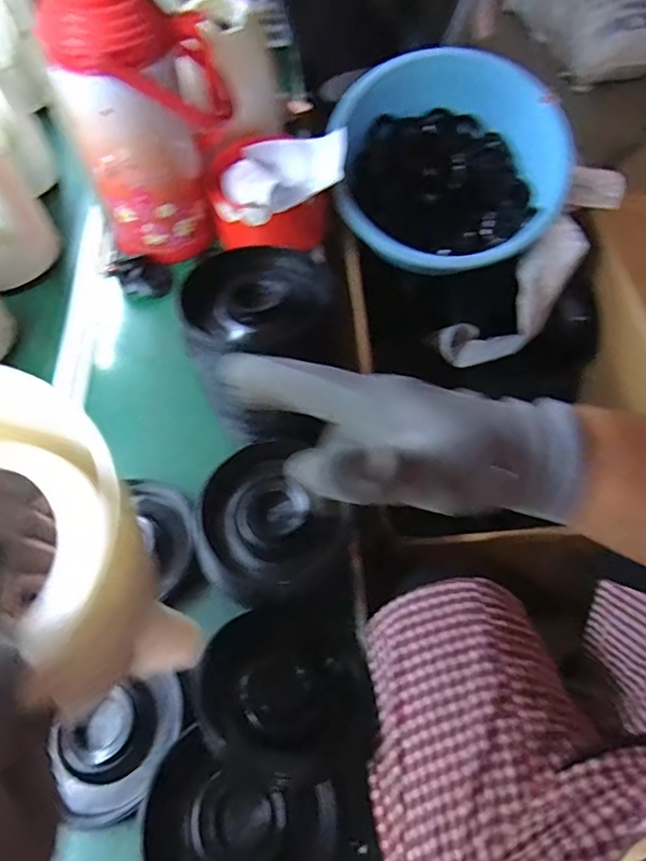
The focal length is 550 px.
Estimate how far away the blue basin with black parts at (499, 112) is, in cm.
91.1
